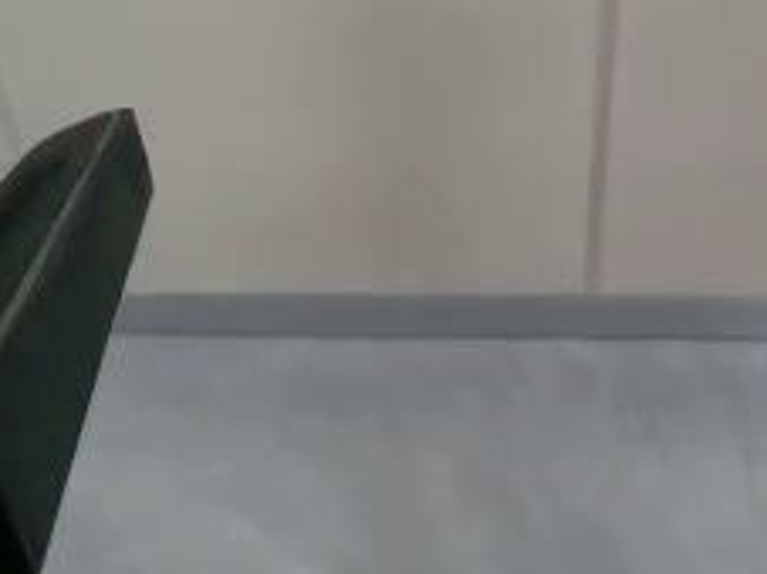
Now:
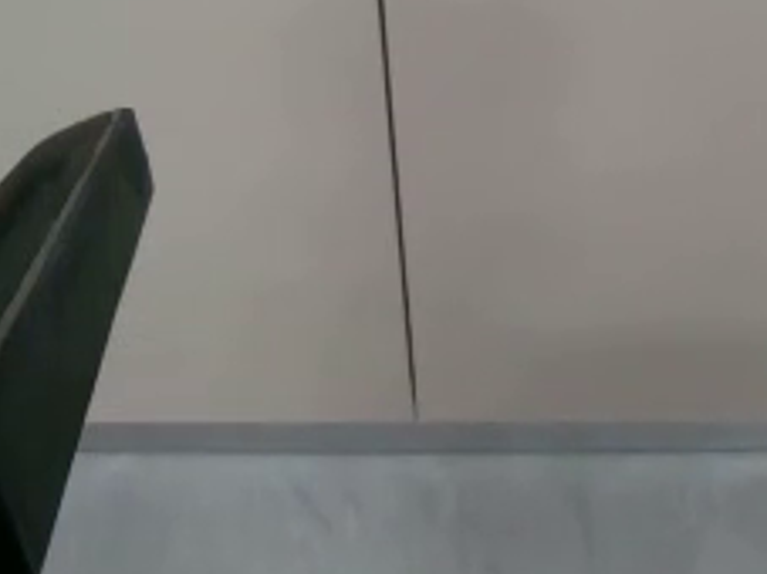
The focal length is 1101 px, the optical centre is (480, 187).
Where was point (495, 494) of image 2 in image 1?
[645, 373]
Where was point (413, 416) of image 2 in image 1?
[588, 288]
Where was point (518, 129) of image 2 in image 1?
[725, 5]
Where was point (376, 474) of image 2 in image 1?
[537, 355]
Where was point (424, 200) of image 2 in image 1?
[633, 72]
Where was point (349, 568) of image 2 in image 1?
[519, 433]
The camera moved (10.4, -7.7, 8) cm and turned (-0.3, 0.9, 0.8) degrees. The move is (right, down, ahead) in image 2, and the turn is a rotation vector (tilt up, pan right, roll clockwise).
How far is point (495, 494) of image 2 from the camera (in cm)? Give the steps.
In image 1: (645, 373)
Lens distortion: small
With the camera's turn undone = (645, 373) rotated by (0.3, -0.9, -0.8) degrees = (630, 364)
Parallax in x = 630 - 495 = 135 px
Pixels from centre = 630 - 480 = 150 px
Depth = (focal length * move right - pixels from centre * move ahead) / parallax = (1101 * 10.4 - 150 * 8) / 135 = (11450.4 - 1200) / 135 = 10250.4 / 135 = 75.9 cm
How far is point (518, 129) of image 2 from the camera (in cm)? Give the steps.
In image 1: (725, 5)
Lens distortion: small
With the camera's turn undone = (725, 5) rotated by (0.3, -0.9, -0.8) degrees = (705, -4)
Parallax in x = 705 - 518 = 187 px
Pixels from centre = 705 - 480 = 225 px
Depth = (focal length * move right - pixels from centre * move ahead) / parallax = (1101 * 10.4 - 225 * 8) / 187 = (11450.4 - 1800) / 187 = 9650.4 / 187 = 51.6 cm
